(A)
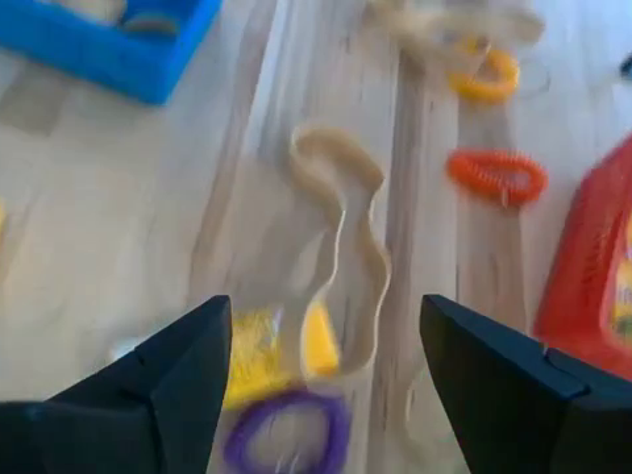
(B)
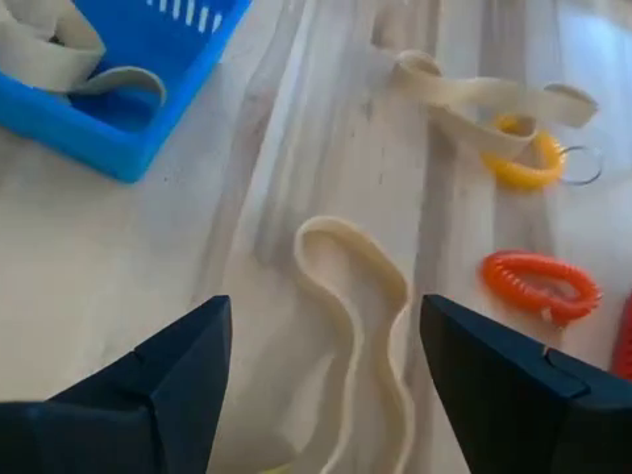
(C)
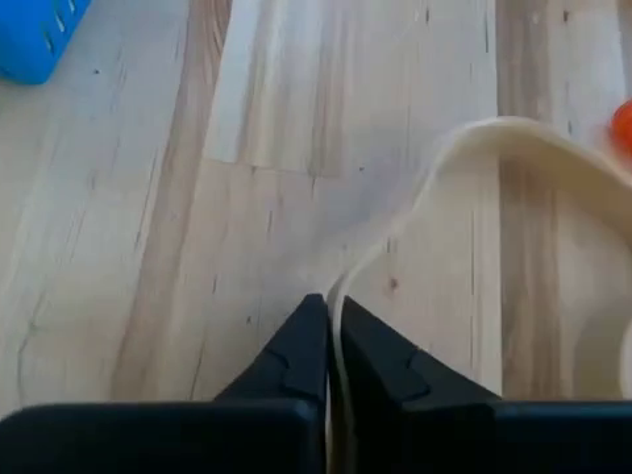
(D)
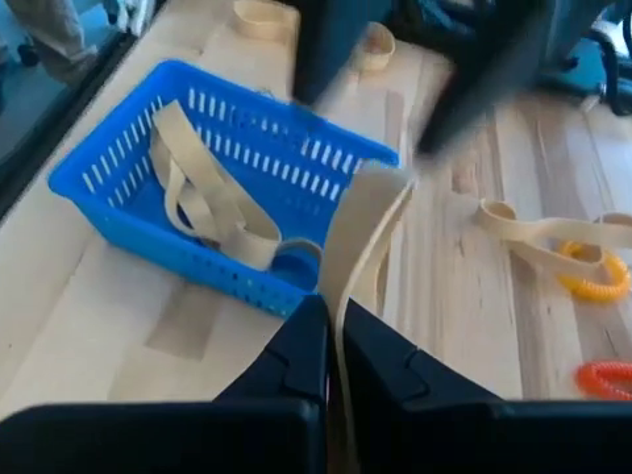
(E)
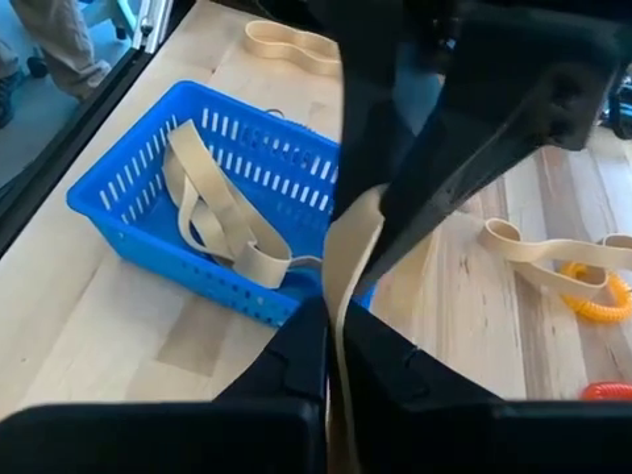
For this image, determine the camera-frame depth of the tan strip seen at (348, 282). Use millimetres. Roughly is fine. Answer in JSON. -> {"result_mm": 104}
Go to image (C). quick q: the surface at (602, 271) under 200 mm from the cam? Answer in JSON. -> {"result": true}
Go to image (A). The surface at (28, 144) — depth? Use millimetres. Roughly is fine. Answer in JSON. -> {"result_mm": 204}
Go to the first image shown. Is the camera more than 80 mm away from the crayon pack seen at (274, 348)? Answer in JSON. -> {"result": true}
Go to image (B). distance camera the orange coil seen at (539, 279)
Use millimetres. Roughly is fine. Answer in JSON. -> {"result_mm": 227}
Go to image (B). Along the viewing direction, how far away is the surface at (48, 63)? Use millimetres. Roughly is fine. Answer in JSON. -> {"result_mm": 138}
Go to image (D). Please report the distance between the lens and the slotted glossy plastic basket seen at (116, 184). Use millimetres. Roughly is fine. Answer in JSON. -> {"result_mm": 235}
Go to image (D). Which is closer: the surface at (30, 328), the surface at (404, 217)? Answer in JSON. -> {"result": "surface at (30, 328)"}
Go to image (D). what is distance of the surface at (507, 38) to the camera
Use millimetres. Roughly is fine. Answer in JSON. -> {"result_mm": 87}
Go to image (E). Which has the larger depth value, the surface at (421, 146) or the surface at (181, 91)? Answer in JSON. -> {"result": "surface at (181, 91)"}
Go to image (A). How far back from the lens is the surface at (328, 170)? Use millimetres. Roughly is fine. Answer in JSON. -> {"result_mm": 245}
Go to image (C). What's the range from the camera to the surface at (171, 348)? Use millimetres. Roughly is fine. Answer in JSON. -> {"result_mm": 102}
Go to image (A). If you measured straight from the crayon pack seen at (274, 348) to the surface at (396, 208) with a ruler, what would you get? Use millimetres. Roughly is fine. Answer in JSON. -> {"result_mm": 111}
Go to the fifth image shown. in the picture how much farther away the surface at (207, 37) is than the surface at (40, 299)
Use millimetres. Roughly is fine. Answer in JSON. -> {"result_mm": 164}
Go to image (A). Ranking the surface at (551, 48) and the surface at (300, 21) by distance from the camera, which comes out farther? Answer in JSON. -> {"result": "surface at (551, 48)"}
